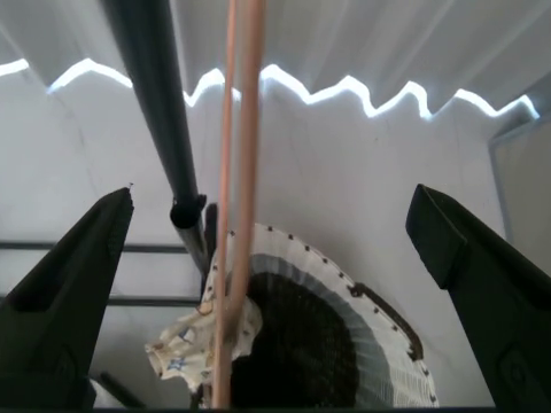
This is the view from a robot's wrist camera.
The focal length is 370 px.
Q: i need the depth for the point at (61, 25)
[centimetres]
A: About 89.2 centimetres.
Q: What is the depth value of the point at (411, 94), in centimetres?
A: About 123.6 centimetres.
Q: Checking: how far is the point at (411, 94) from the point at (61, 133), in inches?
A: About 43.2 inches.
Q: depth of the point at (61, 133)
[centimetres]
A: About 104.0 centimetres.
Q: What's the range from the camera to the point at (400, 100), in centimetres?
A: About 123.7 centimetres.
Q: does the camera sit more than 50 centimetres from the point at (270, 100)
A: Yes.
